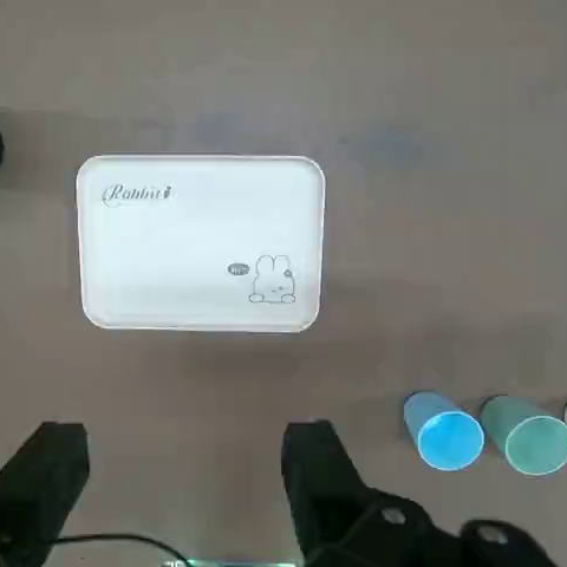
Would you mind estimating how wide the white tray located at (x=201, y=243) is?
31.1 cm
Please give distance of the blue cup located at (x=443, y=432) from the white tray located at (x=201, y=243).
39.0 cm
